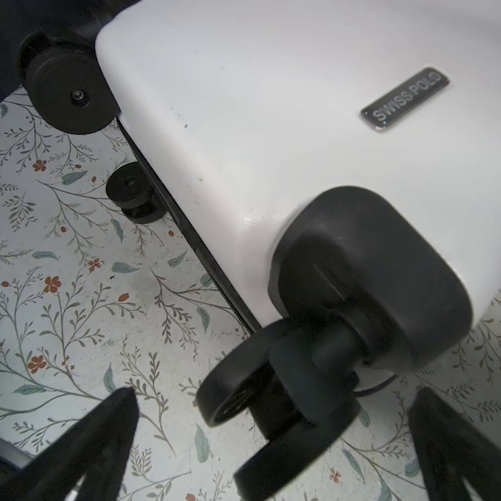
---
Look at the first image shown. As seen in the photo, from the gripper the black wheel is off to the left.
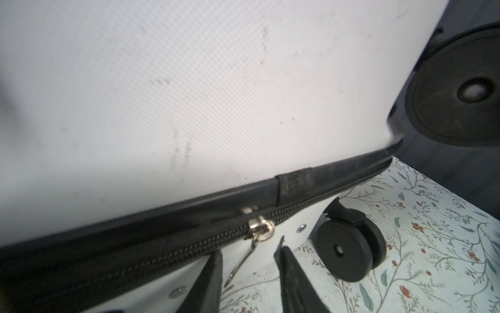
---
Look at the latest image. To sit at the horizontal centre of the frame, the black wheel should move left.
